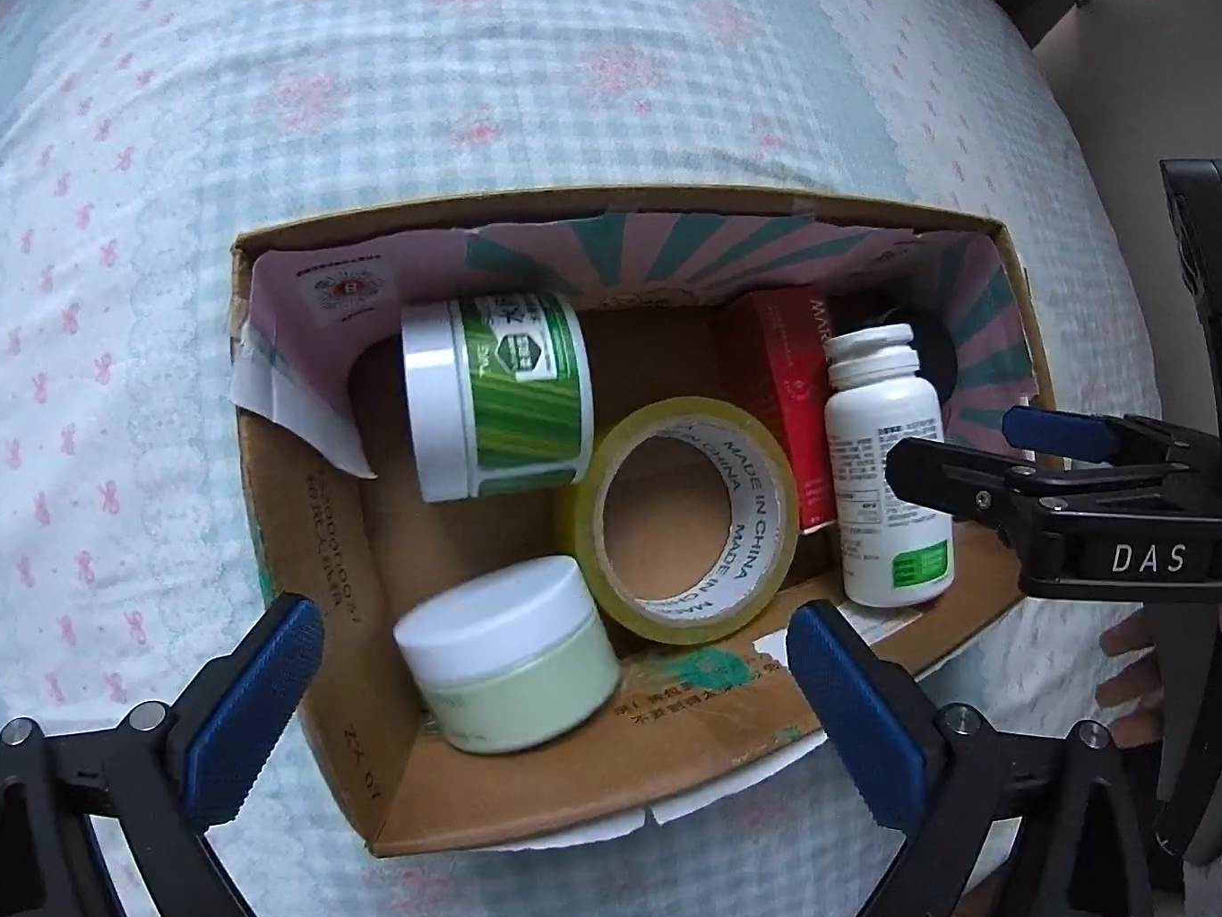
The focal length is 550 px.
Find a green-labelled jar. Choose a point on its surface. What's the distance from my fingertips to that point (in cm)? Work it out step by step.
Where the fingertips would meet: pixel (556, 589), depth ≈ 13.1 cm
Green-labelled jar: pixel (495, 398), depth ≈ 16.0 cm
Ahead = object depth − fingertip depth = 16.0 − 13.1 = 2.9 cm
Right of the fingertips ≈ -1.8 cm
Down from the fingertips ≈ -4.8 cm
Distance = √(ahead² + right² + down²) = √(2.9² + (-1.8)² + (-4.8)²) = 5.9 cm
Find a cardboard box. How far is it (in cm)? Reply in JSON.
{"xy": [522, 801], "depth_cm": 13.5}
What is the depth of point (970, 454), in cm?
12.0
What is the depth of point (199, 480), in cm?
20.3
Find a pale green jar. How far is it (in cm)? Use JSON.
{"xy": [509, 658], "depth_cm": 15.7}
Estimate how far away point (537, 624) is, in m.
0.164
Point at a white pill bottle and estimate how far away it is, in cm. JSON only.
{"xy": [873, 524], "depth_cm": 18.7}
